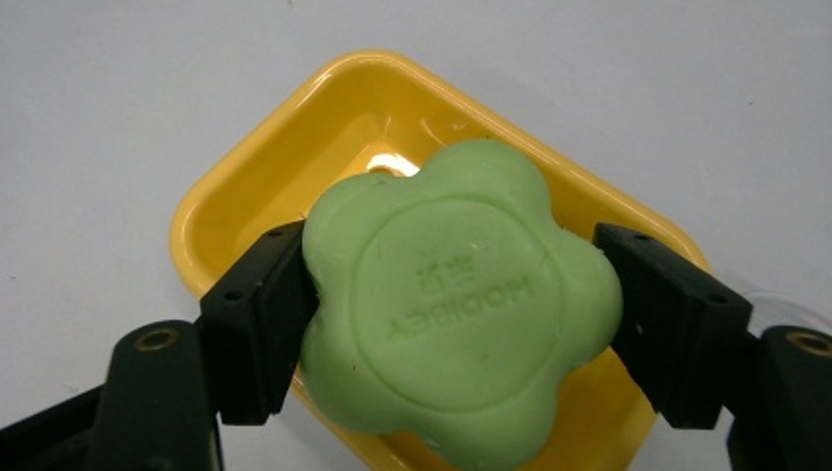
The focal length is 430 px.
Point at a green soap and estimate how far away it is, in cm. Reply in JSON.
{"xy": [469, 309], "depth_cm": 6.8}
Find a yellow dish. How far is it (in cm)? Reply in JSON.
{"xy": [371, 116], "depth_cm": 14.9}
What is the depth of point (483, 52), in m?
0.180
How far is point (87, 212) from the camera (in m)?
0.161
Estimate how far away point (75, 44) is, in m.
0.193
